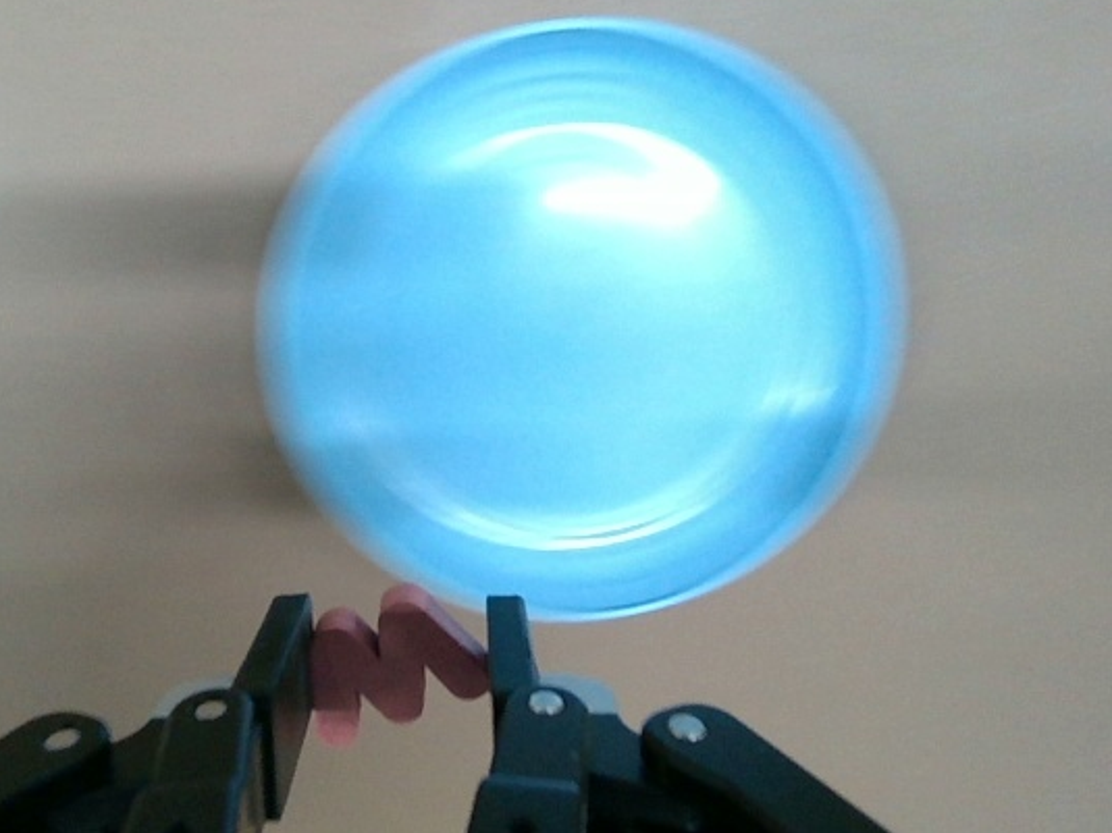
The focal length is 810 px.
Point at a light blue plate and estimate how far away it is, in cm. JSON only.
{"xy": [583, 291], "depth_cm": 27.7}
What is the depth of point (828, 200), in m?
0.252
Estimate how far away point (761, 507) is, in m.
0.273
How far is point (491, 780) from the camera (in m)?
0.093
